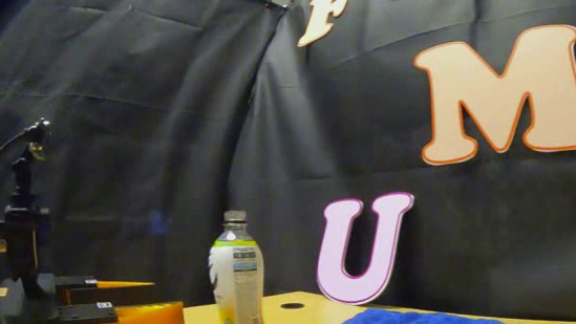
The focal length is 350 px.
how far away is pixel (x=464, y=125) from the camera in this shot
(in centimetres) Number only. 61
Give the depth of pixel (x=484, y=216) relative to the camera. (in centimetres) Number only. 56
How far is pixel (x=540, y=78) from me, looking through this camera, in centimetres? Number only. 49
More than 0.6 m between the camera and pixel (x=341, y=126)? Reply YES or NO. YES
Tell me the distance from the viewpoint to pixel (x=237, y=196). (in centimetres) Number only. 111
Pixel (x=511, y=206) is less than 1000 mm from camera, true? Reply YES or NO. YES
